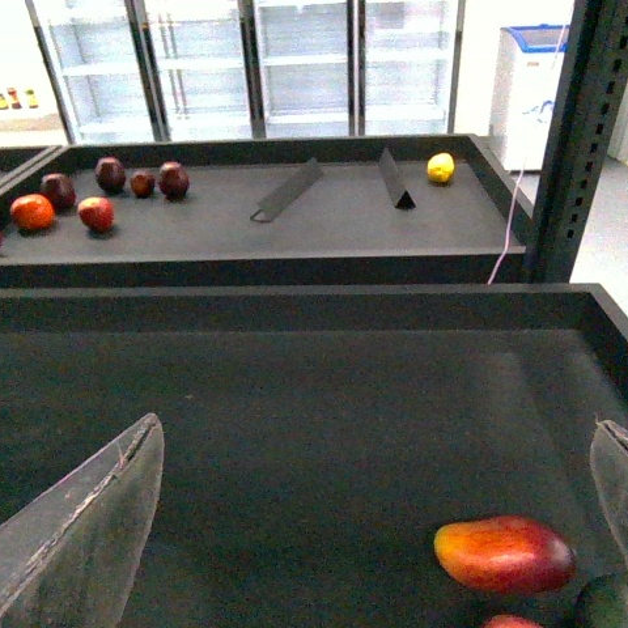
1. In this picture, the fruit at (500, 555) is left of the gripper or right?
Right.
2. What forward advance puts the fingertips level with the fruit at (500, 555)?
22 cm.
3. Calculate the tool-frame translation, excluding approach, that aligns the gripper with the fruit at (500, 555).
Right by 14 cm / down by 34 cm.
